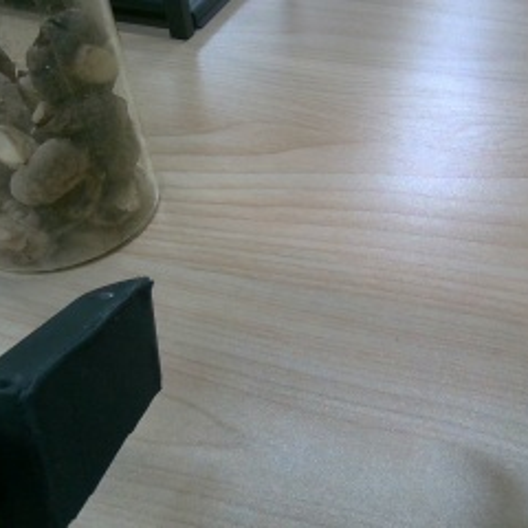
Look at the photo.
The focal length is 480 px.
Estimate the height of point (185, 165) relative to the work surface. It's 0.0 inches up.
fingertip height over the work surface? The drop is 1.2 inches.
